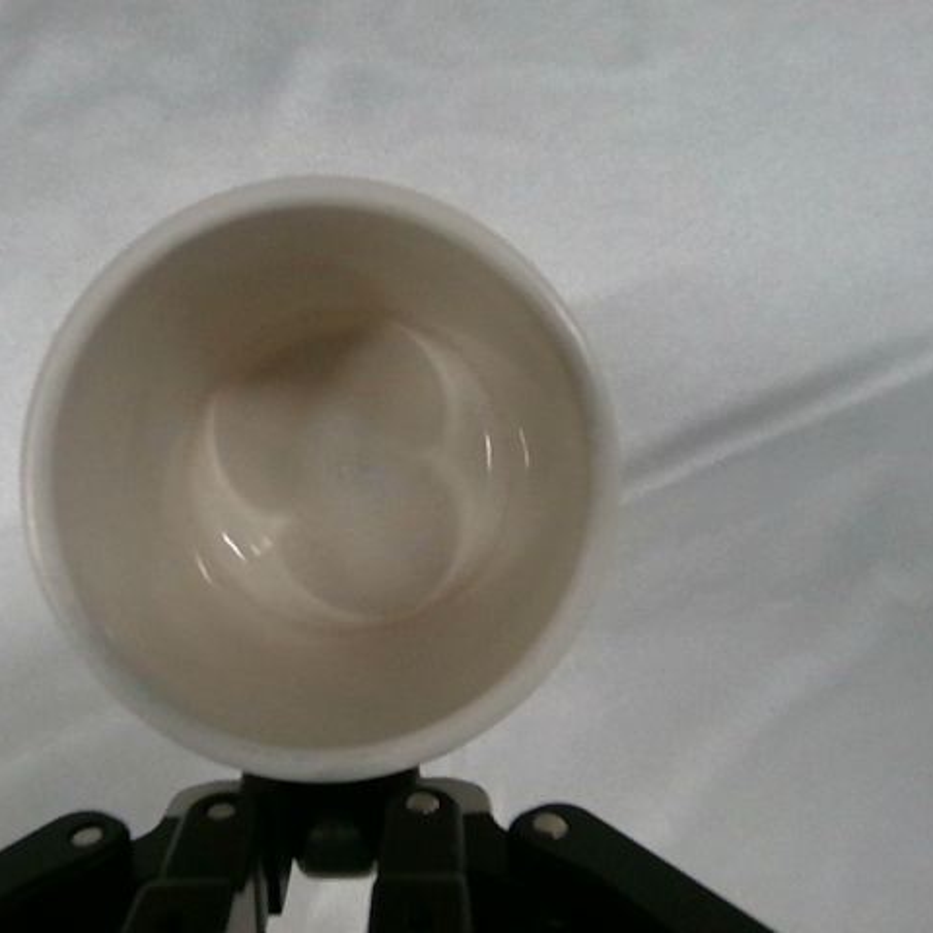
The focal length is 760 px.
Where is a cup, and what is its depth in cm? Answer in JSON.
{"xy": [321, 451], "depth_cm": 18.7}
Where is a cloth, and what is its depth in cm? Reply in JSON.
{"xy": [759, 189], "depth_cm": 29.8}
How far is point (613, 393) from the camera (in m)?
0.29
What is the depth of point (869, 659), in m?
0.30
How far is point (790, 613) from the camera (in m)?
0.30
